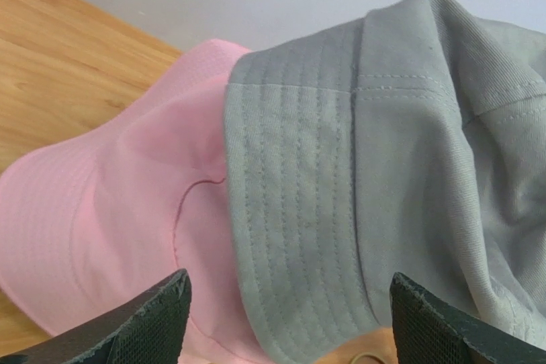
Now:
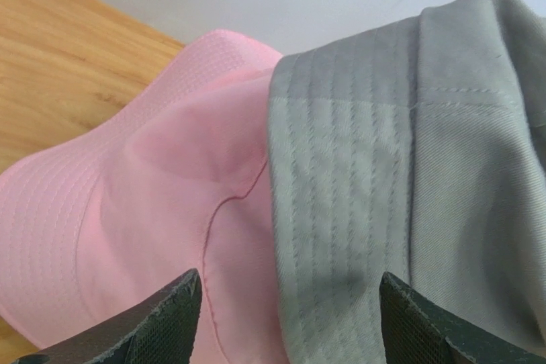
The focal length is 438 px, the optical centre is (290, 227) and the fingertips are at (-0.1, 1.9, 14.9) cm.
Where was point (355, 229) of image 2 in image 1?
[303, 199]
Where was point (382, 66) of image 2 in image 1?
[329, 58]
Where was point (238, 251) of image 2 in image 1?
[205, 223]
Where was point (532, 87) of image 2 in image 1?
[470, 78]
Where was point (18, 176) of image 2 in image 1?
[25, 167]
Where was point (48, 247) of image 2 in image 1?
[47, 228]
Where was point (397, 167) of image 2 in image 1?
[339, 144]
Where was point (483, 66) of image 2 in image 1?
[415, 56]
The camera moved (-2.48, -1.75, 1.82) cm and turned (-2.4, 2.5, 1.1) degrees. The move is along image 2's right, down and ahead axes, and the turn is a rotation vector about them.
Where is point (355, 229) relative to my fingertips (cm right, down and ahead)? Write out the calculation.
Match in image 1: (303, 199)
Lens distortion: small
Corrected for the turn = (303, 199) rotated by (2.4, -2.5, -1.1) degrees = (283, 180)
Shift in x = 283 - 355 = -72 px
Pixels from centre = 283 - 290 = -7 px
Depth = (focal length · move right - pixels from centre · move ahead) / shift = (438 · (-2.48) - (-7) · 1.82) / (-72) = (-1086.24 - (-12.74)) / (-72) = -1073.5 / (-72) = 14.9 cm
Right of the camera = (x - centre x) · depth / focal length = (355 - 290) · 14.9 / 438 = 2.2 cm
Down from the camera = (y - centre y) · depth / focal length = (229 - 227) · 14.9 / 438 = 0.1 cm
From the fingertips = (right, down, depth) - fingertips = (2.2, 0.1, 14.9) - (-0.1, 1.9, 14.9) = (2.3, -1.8, 0.0) cm
Between the fingers? maybe
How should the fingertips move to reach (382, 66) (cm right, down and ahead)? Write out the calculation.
Match in image 1: (329, 58)
Lens distortion: small
Corrected for the turn = (329, 58) rotated by (2.4, -2.5, -1.1) degrees = (307, 37)
Shift in x = 307 - 382 = -75 px
Pixels from centre = 307 - 290 = 17 px
Depth = (focal length · move right - pixels from centre · move ahead) / shift = (438 · (-2.48) - 17 · 1.82) / (-75) = (-1086.24 - 30.94) / (-75) = -1117.18 / (-75) = 14.9 cm
Right of the camera = (x - centre x) · depth / focal length = (382 - 290) · 14.9 / 438 = 3.1 cm
Down from the camera = (y - centre y) · depth / focal length = (66 - 227) · 14.9 / 438 = -5.5 cm
From the fingertips = (right, down, depth) - fingertips = (3.1, -5.5, 14.9) - (-0.1, 1.9, 14.9) = (3.2, -7.4, 0.0) cm
Between the fingers? no
